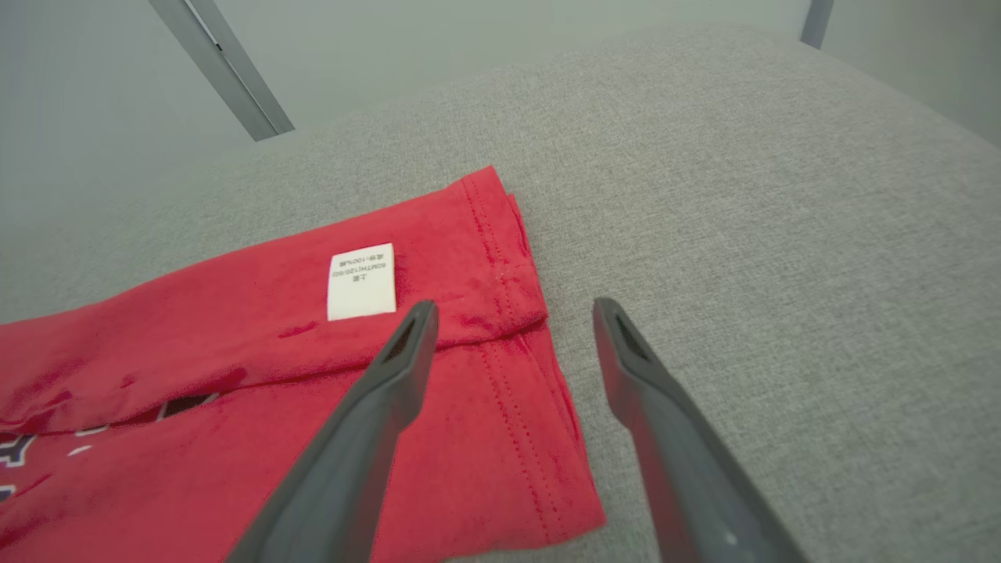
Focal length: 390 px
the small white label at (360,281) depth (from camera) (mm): 155
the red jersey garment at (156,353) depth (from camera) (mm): 160
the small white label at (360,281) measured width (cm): 2.7
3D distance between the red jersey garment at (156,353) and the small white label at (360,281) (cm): 9.6
